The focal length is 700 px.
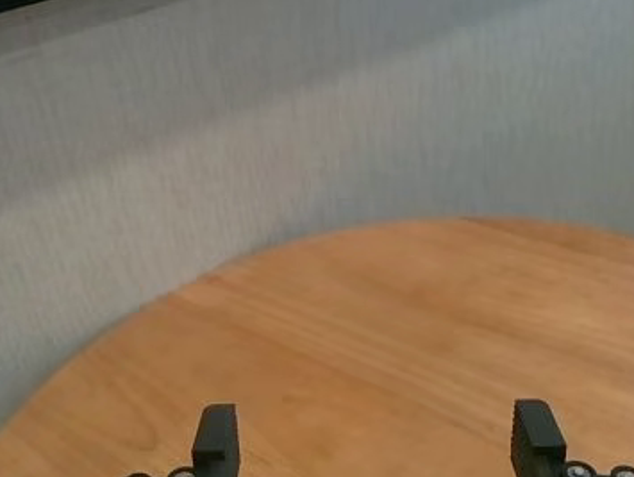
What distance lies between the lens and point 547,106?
2.514 feet

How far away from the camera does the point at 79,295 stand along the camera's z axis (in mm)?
499

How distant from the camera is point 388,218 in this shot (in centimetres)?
67.4

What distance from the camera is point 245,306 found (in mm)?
521

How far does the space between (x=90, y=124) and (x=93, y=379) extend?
171 mm

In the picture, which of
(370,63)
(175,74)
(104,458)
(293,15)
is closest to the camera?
(104,458)

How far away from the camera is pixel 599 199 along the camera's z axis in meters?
0.930

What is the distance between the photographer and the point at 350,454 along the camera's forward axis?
1.313 ft

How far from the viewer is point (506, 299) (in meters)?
0.492

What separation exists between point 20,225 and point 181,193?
0.377 ft

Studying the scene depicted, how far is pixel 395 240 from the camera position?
1.863 ft

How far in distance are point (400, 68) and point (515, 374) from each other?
0.293 meters

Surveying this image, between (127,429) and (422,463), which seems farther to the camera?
(127,429)

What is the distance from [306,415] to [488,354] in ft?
0.406

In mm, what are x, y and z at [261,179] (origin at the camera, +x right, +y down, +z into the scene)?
(-44, -47, 559)

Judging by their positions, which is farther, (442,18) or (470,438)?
(442,18)

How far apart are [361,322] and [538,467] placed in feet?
1.116

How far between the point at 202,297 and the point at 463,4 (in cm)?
34.5

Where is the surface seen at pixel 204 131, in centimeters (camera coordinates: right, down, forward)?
(-8.1, -7.8, 50.9)

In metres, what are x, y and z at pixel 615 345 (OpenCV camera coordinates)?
(0.191, 0.069, 0.443)

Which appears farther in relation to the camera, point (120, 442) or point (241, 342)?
point (241, 342)

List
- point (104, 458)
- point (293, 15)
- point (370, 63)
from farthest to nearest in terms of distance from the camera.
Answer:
point (370, 63), point (293, 15), point (104, 458)

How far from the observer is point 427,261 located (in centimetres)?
53.8
